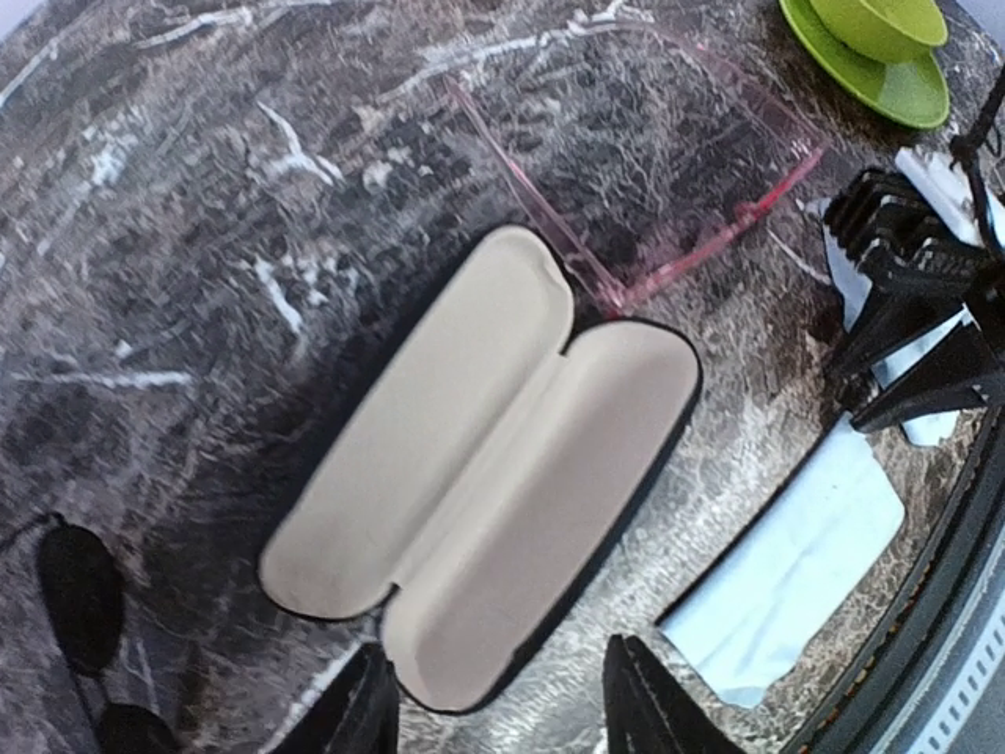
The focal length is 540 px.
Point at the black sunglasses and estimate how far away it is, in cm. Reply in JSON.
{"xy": [80, 597], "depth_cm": 18.8}
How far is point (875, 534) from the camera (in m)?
0.21
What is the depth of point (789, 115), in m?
0.25
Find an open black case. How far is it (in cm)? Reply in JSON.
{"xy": [473, 472], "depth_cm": 19.6}
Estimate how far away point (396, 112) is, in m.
0.24
